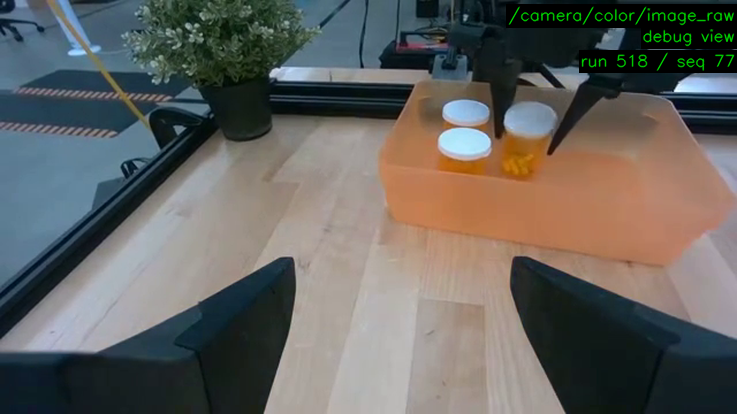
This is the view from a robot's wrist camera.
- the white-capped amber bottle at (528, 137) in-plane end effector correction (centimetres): right: 14 / up: 0
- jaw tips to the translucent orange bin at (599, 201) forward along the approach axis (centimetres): 15
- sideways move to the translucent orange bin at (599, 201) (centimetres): right: 15
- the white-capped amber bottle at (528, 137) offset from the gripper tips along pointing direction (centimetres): 25
